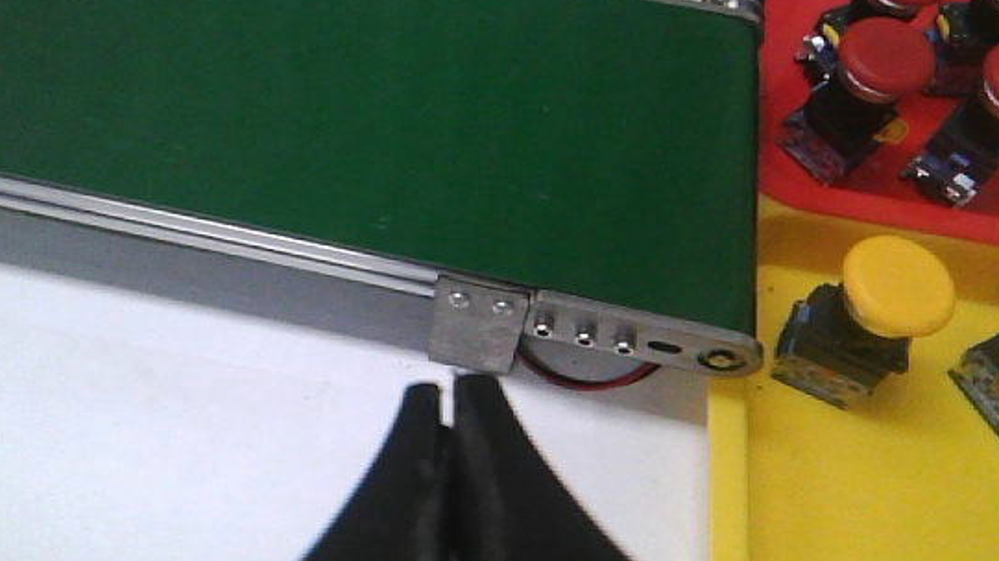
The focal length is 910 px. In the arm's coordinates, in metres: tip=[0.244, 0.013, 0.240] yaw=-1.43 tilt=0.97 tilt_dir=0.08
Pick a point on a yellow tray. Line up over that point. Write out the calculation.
Yellow tray: pixel (878, 523)
Going straight down, the gripper lands: below the picture
Gap right in the picture: about 0.174 m
Gap up in the picture: about 0.055 m
Picture right, in the arm's axes = (cos(yaw), sin(yaw)) = (cos(-1.43), sin(-1.43)) = (0.140, -0.990)
Picture up, in the arm's axes = (-sin(yaw), cos(yaw)) = (0.990, 0.140)
Move = gap right * picture right + gap up * picture up = 0.174 * (0.140, -0.990) + 0.055 * (0.990, 0.140) = (0.079, -0.165) m
Goal = tip + move = (0.244, 0.013) + (0.079, -0.165) = (0.323, -0.152) m
Length of the move = sqrt(0.079^2 + (-0.165)^2) = 0.183 m
Lined up already (within 0.02 m)? 0.183 >= 0.02, so no
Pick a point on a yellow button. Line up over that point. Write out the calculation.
Yellow button: pixel (898, 286)
Going straight down, the gripper lands: below the picture
Gap right in the picture: about 0.162 m
Gap up in the picture: about 0.111 m
Picture right, in the arm's axes = (cos(yaw), sin(yaw)) = (cos(-1.43), sin(-1.43)) = (0.140, -0.990)
Picture up, in the arm's axes = (-sin(yaw), cos(yaw)) = (0.990, 0.140)
Move = gap right * picture right + gap up * picture up = 0.162 * (0.140, -0.990) + 0.111 * (0.990, 0.140) = (0.133, -0.145) m
Goal = tip + move = (0.244, 0.013) + (0.133, -0.145) = (0.377, -0.132) m
Length of the move = sqrt(0.133^2 + (-0.145)^2) = 0.197 m
Lined up already (within 0.02 m)? 0.197 >= 0.02, so no
